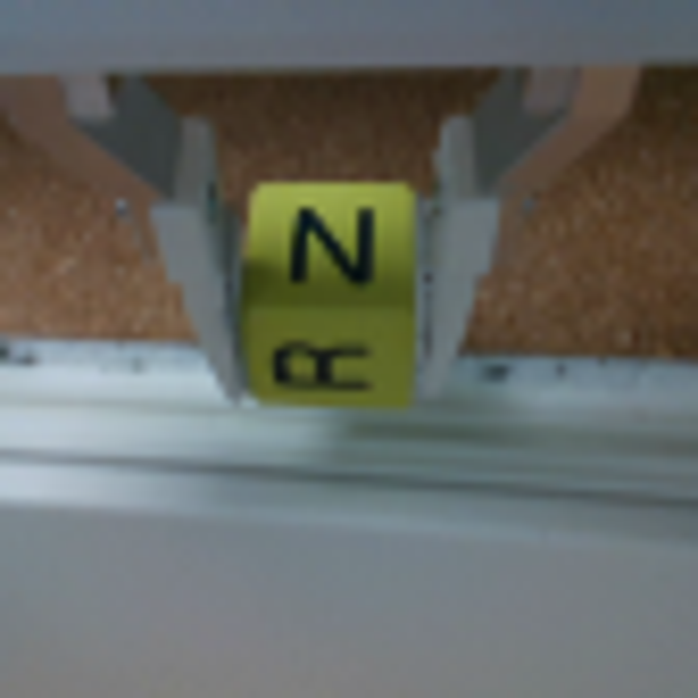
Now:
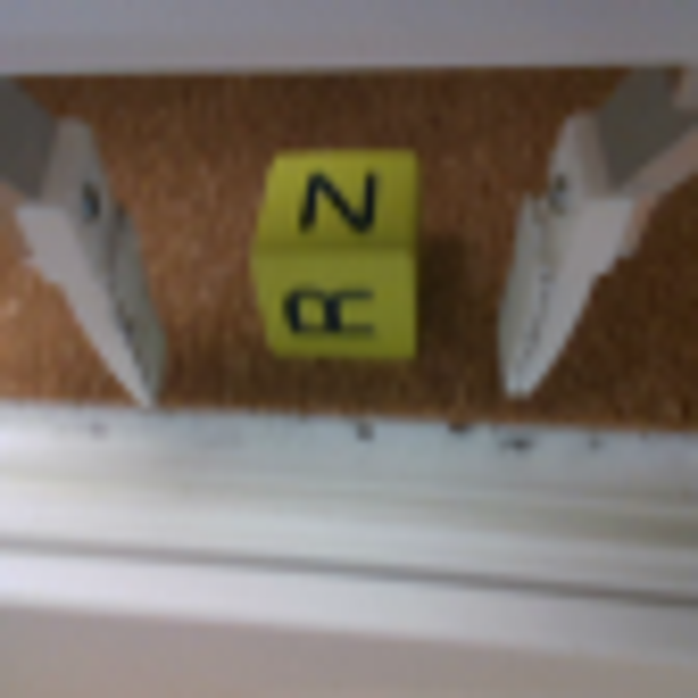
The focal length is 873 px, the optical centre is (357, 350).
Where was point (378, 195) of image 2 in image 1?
moved
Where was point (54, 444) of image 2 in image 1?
[100, 380]
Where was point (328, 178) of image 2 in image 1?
moved
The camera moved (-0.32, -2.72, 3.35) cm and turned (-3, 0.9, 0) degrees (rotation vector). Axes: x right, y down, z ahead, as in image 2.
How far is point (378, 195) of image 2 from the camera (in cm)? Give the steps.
Match in image 1: it moved, so can't triangulate
Estimated depth ≈ 18.3 cm
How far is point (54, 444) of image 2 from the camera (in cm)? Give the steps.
Match in image 1: (100, 380)
Lens distortion: small
Without the rotation = (100, 380) rotated by (3, -0.9, 0) degrees = (85, 334)
Parallax in y = 334 - 444 = -110 px
Pixels from centre = 334 - 350 = -16 px
Depth = (focal length × move down - pixels from centre × move ahead) / parallax = (873 × (-2.72) - (-16) × 3.35) / (-110) = (-2374.56 - (-53.6)) / (-110) = -2320.96 / (-110) = 21.1 cm
